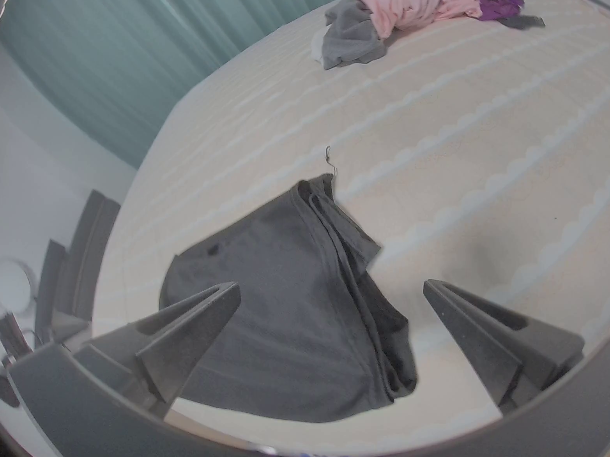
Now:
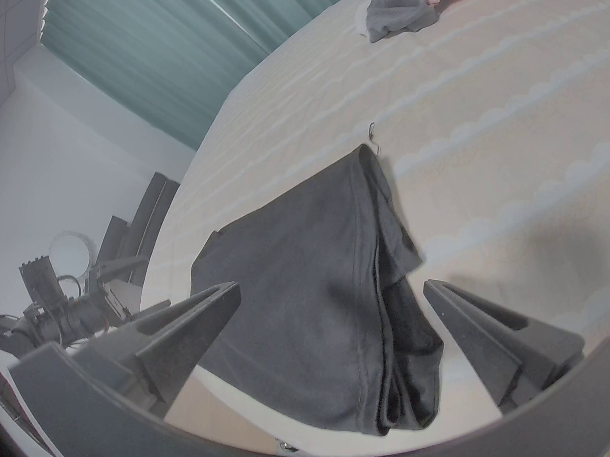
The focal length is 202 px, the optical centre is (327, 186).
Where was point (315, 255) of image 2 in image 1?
[288, 265]
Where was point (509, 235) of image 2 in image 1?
[444, 233]
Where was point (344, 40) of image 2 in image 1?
[298, 64]
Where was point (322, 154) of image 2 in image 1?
[283, 174]
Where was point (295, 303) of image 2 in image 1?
[275, 310]
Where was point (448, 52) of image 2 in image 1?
[393, 86]
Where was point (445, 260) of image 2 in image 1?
[399, 256]
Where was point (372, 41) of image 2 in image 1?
[326, 68]
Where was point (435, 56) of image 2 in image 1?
[381, 89]
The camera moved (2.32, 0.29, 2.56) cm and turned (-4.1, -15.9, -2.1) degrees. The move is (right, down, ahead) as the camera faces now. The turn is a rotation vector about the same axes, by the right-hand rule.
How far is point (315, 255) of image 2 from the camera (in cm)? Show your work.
Same point in image 1: (288, 265)
Lens distortion: small
Without the rotation = (288, 265) rotated by (4.1, 15.9, 2.1) degrees = (342, 247)
Disparity in x = 342 - 315 = 27 px
Pixels from centre = 342 - 327 = 15 px
Depth = (focal length * move right - pixels from centre * move ahead) / disparity = (202 * 2.32 - 15 * 2.56) / 27 = (468.64 - 38.4) / 27 = 430.24 / 27 = 15.9 cm
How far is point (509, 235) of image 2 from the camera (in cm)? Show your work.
Same point in image 1: (444, 233)
Lens distortion: too large to triangulate
Depth by eye ~ 9.6 cm
